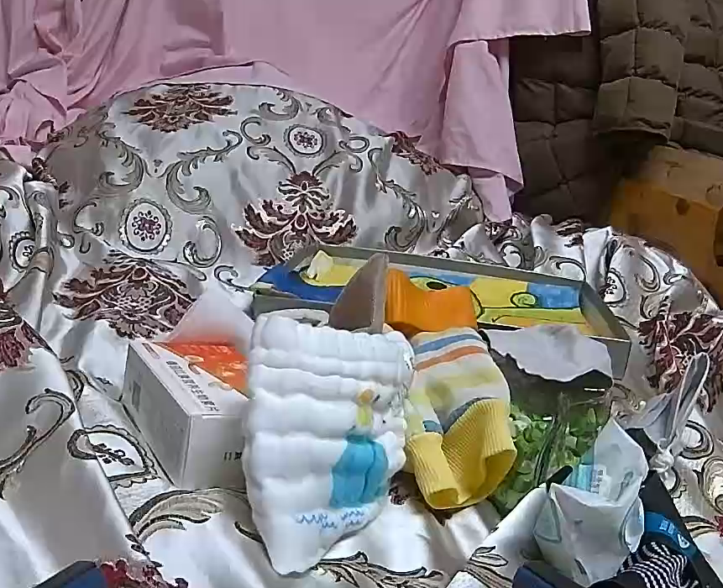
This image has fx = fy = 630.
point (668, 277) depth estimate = 28.4 in.
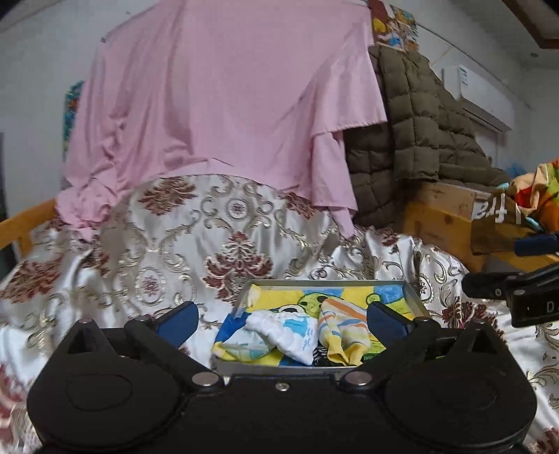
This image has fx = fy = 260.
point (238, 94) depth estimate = 35.9 in.
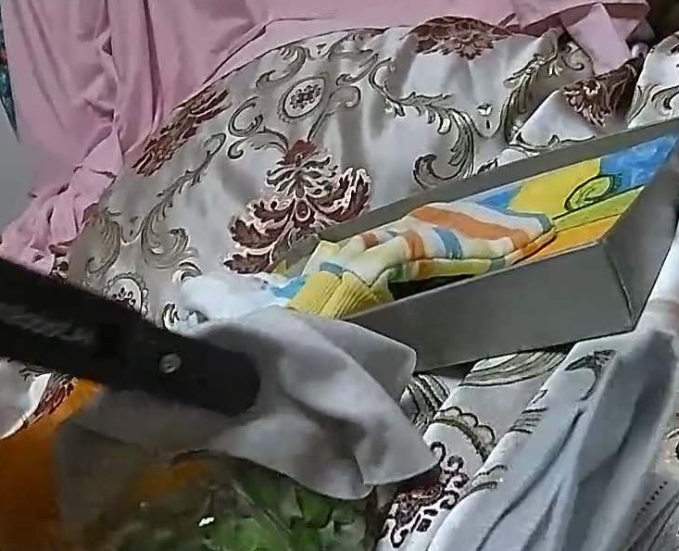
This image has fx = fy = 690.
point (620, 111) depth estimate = 23.2 in.
